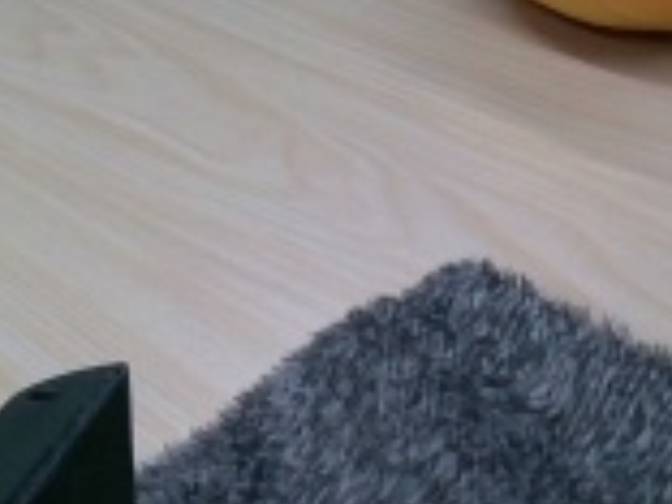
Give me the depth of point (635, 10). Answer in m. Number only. 0.300
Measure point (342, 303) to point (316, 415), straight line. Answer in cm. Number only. 5.8
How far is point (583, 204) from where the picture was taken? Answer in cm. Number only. 26.1
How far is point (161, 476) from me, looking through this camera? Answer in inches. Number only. 7.1
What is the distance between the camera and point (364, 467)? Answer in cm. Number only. 17.2
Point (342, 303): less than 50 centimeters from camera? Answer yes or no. Yes.
